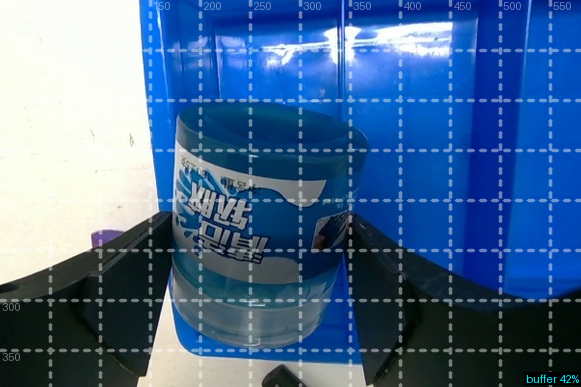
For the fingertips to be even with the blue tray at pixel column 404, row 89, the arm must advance 10.9cm.
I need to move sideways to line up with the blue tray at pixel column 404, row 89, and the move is 8.7cm right.
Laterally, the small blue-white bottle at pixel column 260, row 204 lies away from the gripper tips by 0.2cm right.
